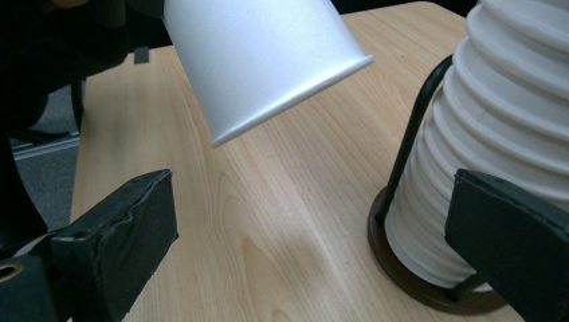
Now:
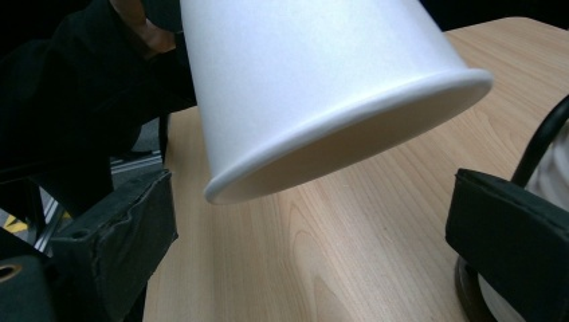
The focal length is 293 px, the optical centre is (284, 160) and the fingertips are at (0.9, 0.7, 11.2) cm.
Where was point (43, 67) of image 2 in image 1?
out of view
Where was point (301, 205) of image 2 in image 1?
[230, 173]
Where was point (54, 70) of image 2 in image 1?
out of view
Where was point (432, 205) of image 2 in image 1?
[351, 167]
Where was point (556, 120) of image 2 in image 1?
[434, 79]
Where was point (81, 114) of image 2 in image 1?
out of view
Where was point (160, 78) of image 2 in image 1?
[65, 34]
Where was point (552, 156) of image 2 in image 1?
[432, 111]
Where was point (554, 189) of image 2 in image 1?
[434, 141]
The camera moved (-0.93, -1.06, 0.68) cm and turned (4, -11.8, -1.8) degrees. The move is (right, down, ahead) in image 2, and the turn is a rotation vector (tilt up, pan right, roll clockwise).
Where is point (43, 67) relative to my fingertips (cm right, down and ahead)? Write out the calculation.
Match in image 1: out of view, so can't triangulate
Depth ≈ 23.6 cm
Right of the camera ≈ -19.6 cm
Down from the camera ≈ -7.6 cm
Offset = (right, down, depth) - fingertips = (-19.6, -7.6, 23.6) - (0.9, 0.7, 11.2) = (-20.5, -8.3, 12.4) cm
Between the fingers? no
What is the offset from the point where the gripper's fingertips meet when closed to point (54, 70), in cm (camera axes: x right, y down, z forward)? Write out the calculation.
Match in image 1: out of view, so can't triangulate
Depth ≈ 23.8 cm
Right of the camera ≈ -18.9 cm
Down from the camera ≈ -7.4 cm
Offset = (right, down, depth) - fingertips = (-18.9, -7.4, 23.8) - (0.9, 0.7, 11.2) = (-19.8, -8.1, 12.6) cm
Between the fingers? no
